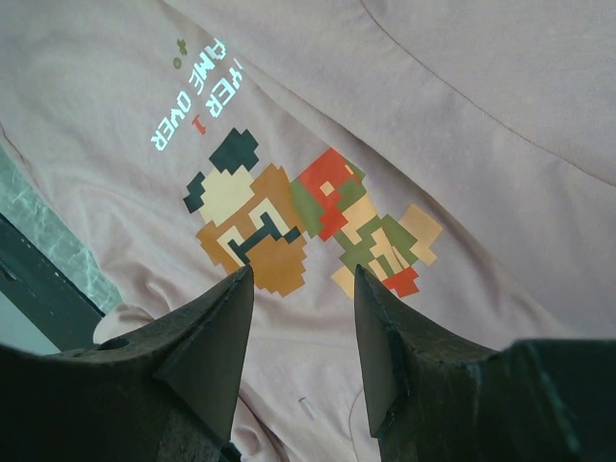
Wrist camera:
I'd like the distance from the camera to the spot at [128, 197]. 32.8 centimeters
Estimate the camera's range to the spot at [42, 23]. 30.9 centimeters
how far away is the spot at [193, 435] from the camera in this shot 8.0 centimeters
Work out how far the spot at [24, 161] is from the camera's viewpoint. 38.6 centimeters
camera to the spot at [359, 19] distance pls 19.9 centimeters
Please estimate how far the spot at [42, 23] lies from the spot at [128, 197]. 15.6 centimeters
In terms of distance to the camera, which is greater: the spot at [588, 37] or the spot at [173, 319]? the spot at [588, 37]
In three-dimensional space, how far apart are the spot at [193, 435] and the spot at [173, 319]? 2.7 centimeters
